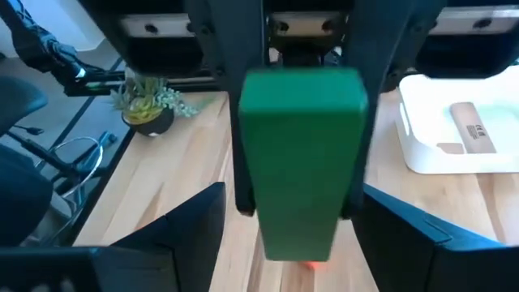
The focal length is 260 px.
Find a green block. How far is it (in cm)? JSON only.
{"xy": [303, 105], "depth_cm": 5.7}
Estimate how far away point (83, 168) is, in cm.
173.8
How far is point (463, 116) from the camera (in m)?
0.43
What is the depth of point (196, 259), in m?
0.07
